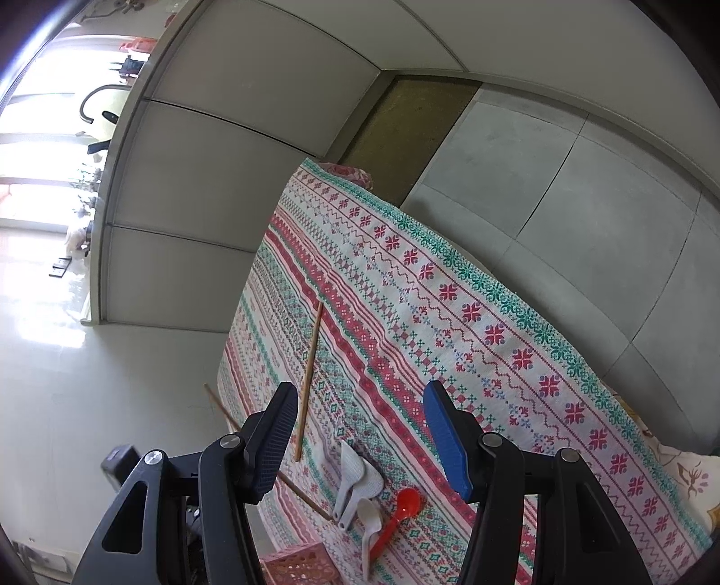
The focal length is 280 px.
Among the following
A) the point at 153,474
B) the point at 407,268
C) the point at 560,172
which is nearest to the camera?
the point at 153,474

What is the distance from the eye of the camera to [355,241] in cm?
31.3

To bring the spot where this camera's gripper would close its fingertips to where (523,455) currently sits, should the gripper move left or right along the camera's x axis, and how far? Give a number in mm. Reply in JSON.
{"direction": "right", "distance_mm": 52}

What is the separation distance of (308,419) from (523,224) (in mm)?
520

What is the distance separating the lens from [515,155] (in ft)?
1.521

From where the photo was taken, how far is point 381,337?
0.278m

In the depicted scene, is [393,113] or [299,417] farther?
[393,113]

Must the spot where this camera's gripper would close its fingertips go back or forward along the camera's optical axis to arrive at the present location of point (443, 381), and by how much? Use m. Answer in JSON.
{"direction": "forward", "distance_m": 0.086}

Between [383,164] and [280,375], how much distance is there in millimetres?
677

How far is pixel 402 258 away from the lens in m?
0.266

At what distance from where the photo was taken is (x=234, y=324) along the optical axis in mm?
592

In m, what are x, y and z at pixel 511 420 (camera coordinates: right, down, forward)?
(0.111, 0.078, 0.174)

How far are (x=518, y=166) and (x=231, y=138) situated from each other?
0.776 meters

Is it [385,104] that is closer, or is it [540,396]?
[540,396]

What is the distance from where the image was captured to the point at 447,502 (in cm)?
19.9

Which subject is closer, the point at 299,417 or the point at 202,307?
the point at 299,417

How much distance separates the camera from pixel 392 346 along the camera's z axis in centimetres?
26.2

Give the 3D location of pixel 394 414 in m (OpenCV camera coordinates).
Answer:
(0.032, 0.094, 0.252)

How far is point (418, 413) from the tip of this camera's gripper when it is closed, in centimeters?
12.7

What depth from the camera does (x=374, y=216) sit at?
303 mm

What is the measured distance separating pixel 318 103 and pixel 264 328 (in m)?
0.735

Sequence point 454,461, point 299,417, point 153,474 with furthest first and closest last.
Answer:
point 299,417, point 454,461, point 153,474

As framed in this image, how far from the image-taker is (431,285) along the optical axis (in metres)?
0.235

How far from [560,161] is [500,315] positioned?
1.579 feet

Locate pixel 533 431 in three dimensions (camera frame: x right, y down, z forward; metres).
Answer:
(0.124, 0.083, 0.160)

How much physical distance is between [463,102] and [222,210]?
808 mm

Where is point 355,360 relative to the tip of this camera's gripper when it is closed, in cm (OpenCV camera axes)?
(-0.8, 1.3, 17.4)
